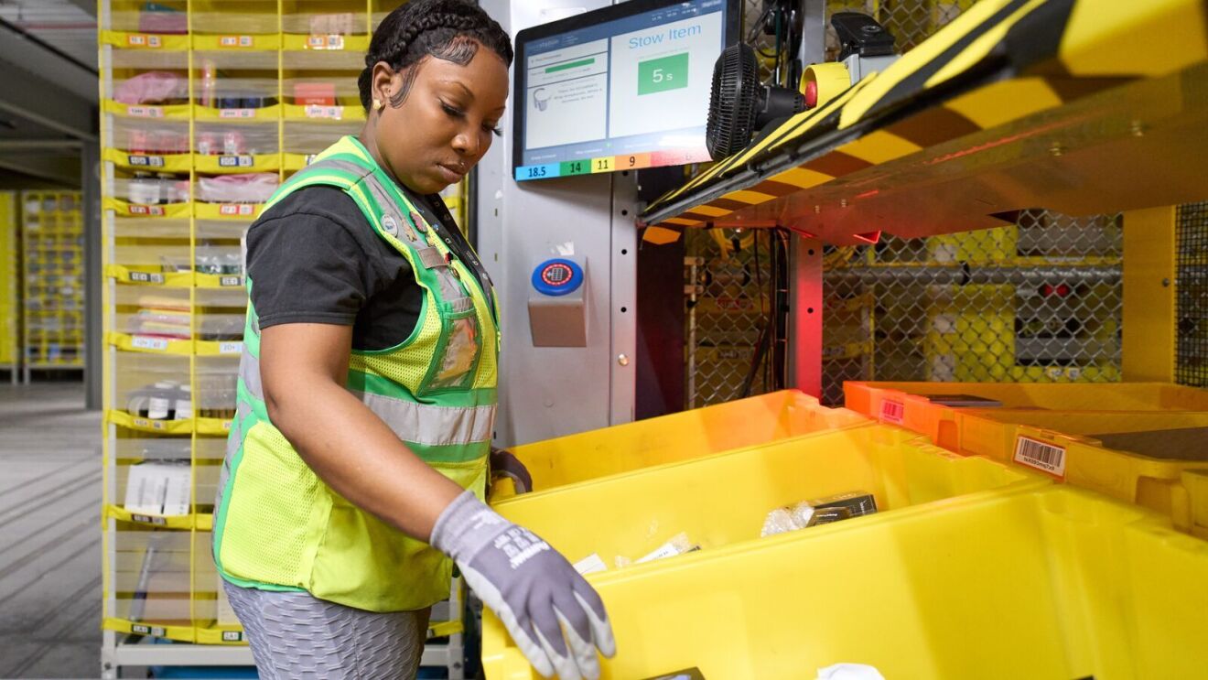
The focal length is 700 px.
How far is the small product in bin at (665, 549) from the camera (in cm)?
134.8
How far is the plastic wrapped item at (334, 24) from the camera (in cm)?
251.2
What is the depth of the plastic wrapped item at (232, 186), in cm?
256.4
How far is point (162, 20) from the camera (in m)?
2.52
